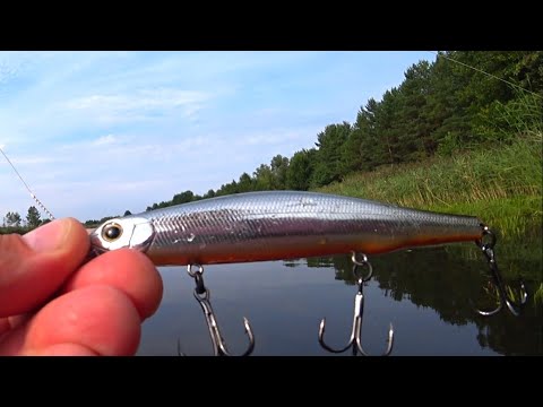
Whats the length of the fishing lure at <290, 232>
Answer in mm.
Around 106 mm, longest side.
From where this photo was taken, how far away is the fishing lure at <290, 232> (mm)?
Looks like 201 mm.
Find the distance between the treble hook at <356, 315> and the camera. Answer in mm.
Roughly 207 mm.
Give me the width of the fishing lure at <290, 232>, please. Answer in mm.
17 mm, roughly.
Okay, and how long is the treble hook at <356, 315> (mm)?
It's about 28 mm long.
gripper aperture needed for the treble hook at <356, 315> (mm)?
Probably around 19 mm.
